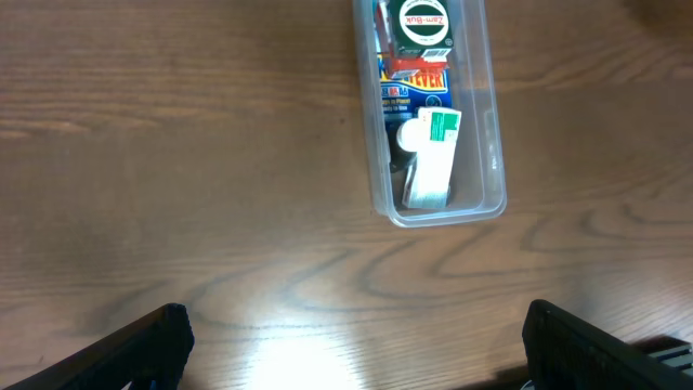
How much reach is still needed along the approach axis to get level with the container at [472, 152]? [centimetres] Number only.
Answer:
32.6
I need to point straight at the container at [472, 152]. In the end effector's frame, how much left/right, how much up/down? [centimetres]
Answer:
14.6 right and 6.5 down
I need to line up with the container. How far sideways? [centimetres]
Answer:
14.6 right
